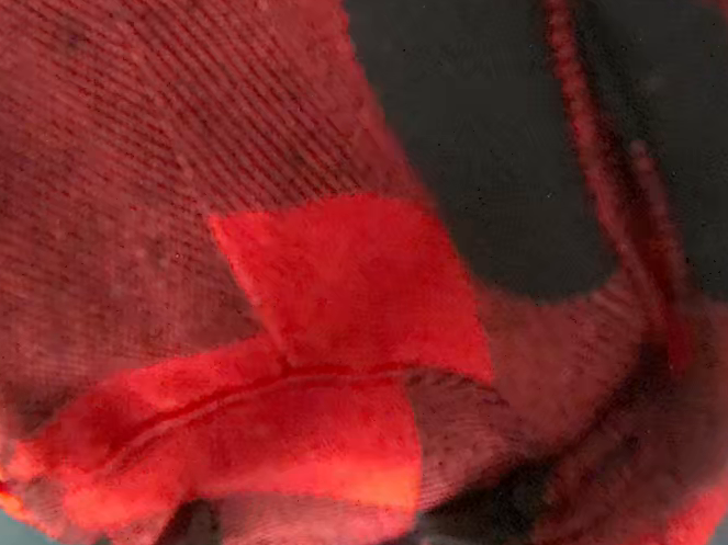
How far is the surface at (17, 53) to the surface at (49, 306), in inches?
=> 1.2 inches.
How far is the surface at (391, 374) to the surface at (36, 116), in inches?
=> 1.9 inches.
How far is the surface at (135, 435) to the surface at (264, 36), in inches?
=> 2.2 inches.
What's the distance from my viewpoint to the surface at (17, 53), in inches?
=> 2.7 inches.
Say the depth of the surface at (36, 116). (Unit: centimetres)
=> 7.4 centimetres.
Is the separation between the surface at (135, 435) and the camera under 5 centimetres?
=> No.
